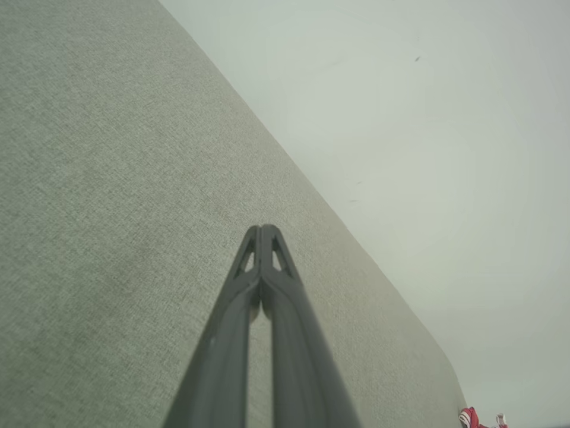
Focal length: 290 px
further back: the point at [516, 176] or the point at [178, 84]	the point at [516, 176]
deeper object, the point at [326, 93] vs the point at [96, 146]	the point at [326, 93]
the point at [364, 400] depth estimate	288 millimetres
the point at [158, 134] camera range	246 millimetres
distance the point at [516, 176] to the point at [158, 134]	708 millimetres
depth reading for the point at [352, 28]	527 millimetres
